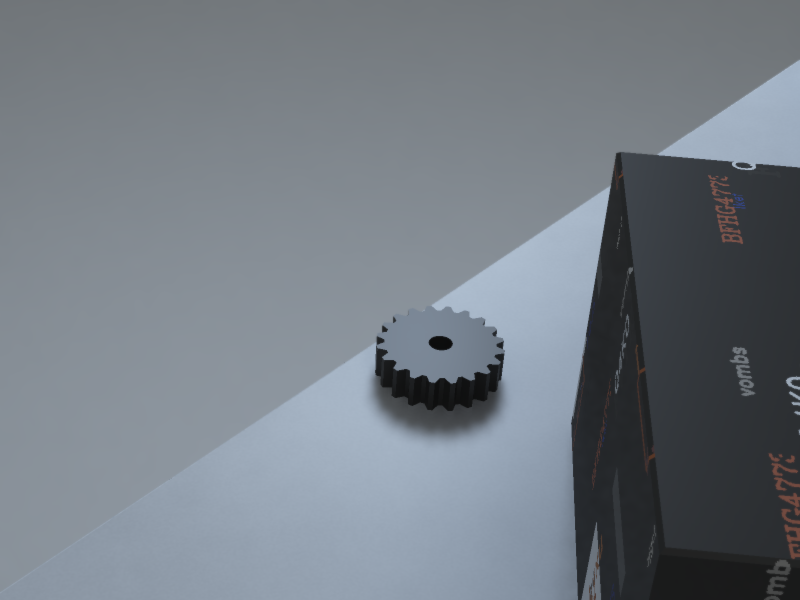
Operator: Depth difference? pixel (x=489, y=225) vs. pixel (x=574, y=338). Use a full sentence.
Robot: Taking pixel (x=574, y=338) as the reference, pixel (x=489, y=225) is farther away by 5.4 ft.
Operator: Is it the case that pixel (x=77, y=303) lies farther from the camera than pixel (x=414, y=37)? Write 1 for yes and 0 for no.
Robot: 0
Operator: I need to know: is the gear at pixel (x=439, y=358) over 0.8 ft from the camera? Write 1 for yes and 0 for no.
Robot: 1
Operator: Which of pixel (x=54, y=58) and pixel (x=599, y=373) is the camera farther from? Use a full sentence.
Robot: Given pixel (x=54, y=58) and pixel (x=599, y=373), the farther one from the lens is pixel (x=54, y=58).
